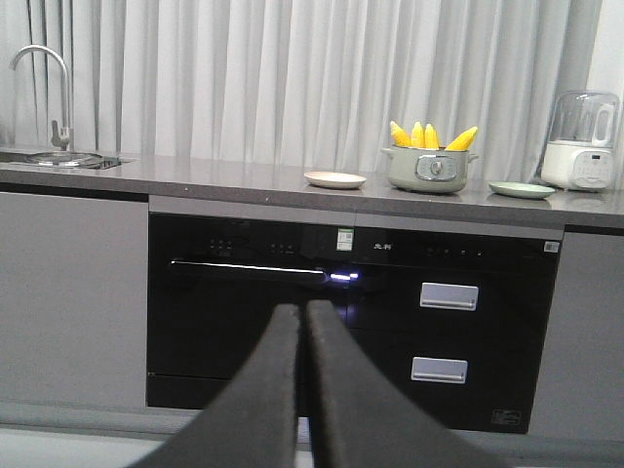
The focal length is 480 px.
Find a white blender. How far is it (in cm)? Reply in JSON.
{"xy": [581, 139], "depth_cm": 176.6}
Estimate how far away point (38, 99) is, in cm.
186.3
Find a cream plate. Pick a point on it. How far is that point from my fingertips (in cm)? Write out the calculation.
Where the fingertips would meet: pixel (303, 335), depth: about 12.0 cm
Cream plate: pixel (334, 179), depth: about 153.4 cm
Ahead = object depth - fingertip depth = 153.4 - 12.0 = 141.4 cm
Right of the fingertips: about 10.3 cm
Down from the fingertips: about -14.0 cm
Distance = sqrt(ahead^2 + right^2 + down^2) = sqrt(141.4^2 + 10.3^2 + (-14.0)^2) = 142.5 cm
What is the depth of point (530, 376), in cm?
144.1
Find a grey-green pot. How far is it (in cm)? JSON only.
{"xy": [428, 170], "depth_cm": 139.1}
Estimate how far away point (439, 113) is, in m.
1.890
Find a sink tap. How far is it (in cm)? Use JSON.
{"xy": [67, 90], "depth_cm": 181.6}
